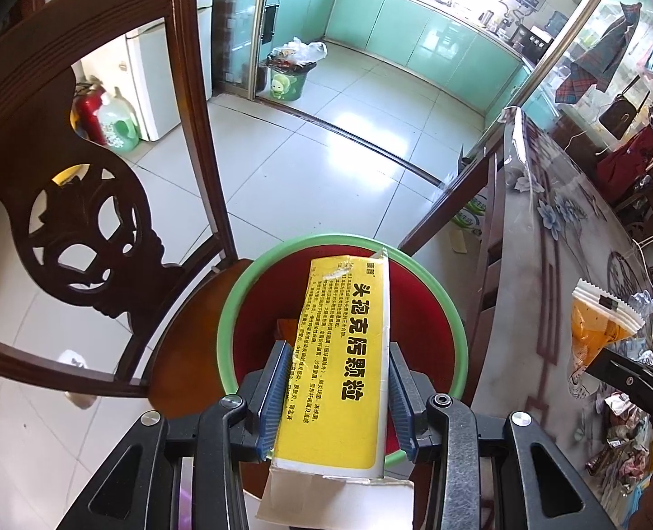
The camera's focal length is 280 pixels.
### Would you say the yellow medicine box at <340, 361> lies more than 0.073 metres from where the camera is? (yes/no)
Yes.

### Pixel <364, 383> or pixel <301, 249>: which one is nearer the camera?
Pixel <364, 383>.

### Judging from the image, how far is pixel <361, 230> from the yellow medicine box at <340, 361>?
1.060 metres.

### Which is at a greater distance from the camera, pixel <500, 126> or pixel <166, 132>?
Pixel <166, 132>.

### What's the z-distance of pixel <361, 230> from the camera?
1.139 metres.

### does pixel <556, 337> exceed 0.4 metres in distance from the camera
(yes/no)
No.

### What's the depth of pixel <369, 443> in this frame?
0.084 metres.

